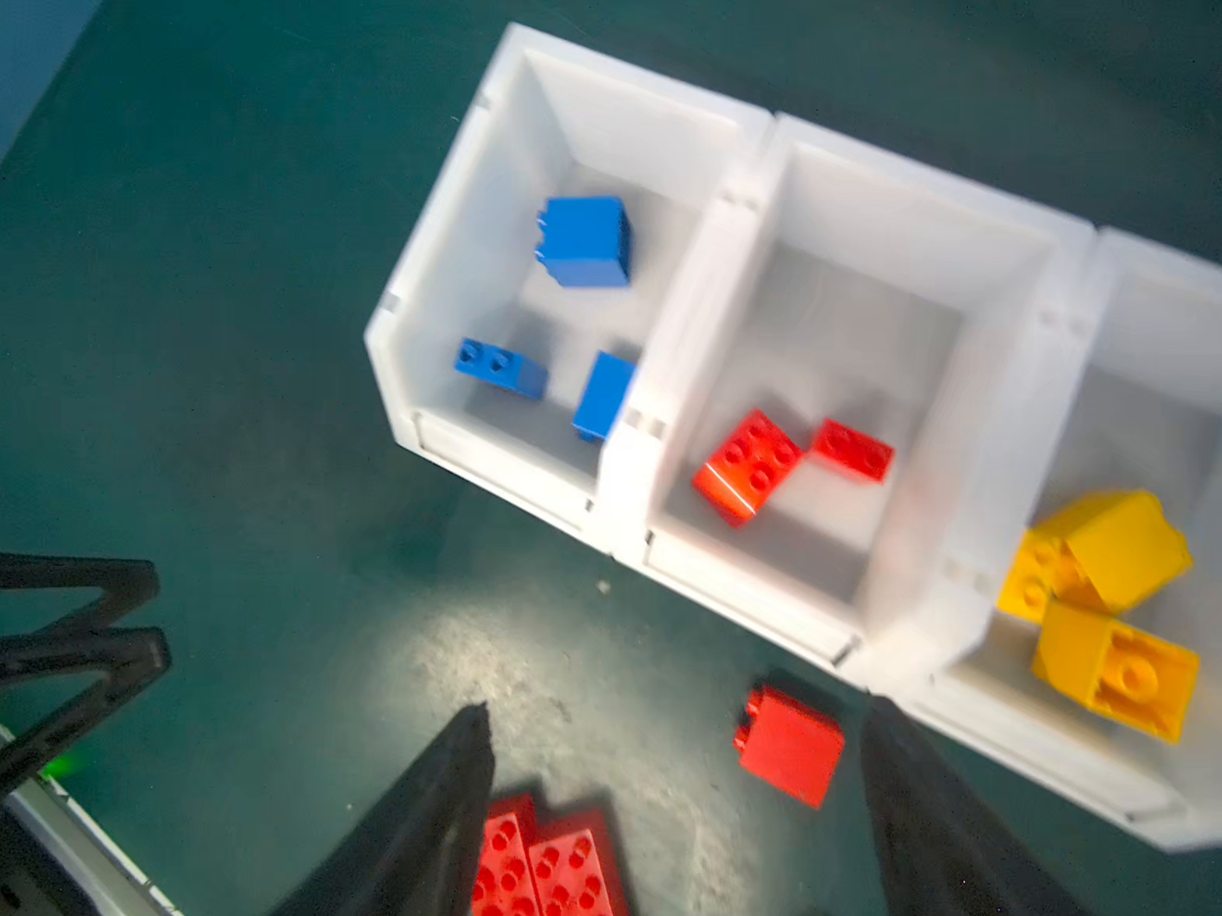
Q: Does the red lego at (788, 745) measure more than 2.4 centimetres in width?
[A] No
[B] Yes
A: B
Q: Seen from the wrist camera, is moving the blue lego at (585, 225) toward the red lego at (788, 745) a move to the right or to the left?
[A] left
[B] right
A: B
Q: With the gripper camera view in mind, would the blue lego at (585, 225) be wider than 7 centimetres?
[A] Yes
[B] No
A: B
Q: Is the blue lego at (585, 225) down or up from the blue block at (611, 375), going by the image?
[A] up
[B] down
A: A
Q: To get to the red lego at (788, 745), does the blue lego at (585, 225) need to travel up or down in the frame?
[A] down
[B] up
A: A
